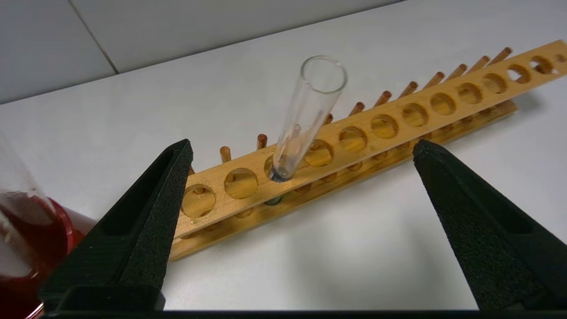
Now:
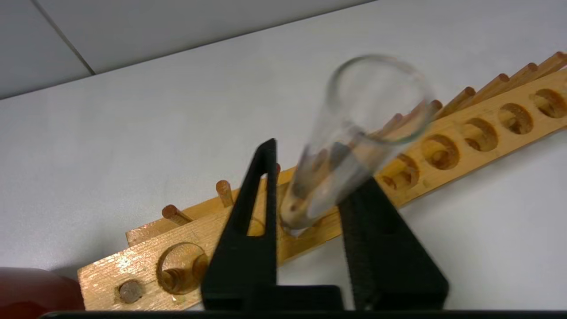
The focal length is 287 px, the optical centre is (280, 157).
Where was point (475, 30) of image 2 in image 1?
[433, 39]
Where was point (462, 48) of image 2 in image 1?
[422, 53]
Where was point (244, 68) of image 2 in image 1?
[241, 69]
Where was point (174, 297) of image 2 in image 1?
[191, 220]
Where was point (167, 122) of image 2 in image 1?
[177, 112]
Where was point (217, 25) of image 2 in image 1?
[218, 34]
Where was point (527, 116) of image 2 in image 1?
[452, 102]
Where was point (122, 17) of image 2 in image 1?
[144, 27]
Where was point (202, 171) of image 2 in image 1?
[206, 150]
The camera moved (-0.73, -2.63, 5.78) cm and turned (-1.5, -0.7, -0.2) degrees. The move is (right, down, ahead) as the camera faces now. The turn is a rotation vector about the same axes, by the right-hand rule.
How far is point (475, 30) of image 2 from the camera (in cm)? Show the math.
Match in image 1: (433, 39)
Lens distortion: small
Without the rotation = (433, 39) rotated by (1.5, 0.7, 0.2) degrees = (440, 30)
Parallax in x = 440 - 475 = -35 px
Pixels from centre = 440 - 280 = 160 px
Depth = (focal length * move right - pixels from centre * move ahead) / parallax = (287 * (-0.73) - 160 * 5.78) / (-35) = (-209.51 - 924.8) / (-35) = -1134.31 / (-35) = 32.4 cm
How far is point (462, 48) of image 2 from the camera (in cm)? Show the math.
Match in image 1: (422, 53)
Lens distortion: small
Without the rotation = (422, 53) rotated by (1.5, 0.7, 0.2) degrees = (428, 44)
Parallax in x = 428 - 462 = -34 px
Pixels from centre = 428 - 280 = 148 px
Depth = (focal length * move right - pixels from centre * move ahead) / parallax = (287 * (-0.73) - 148 * 5.78) / (-34) = (-209.51 - 855.44) / (-34) = -1064.95 / (-34) = 31.3 cm
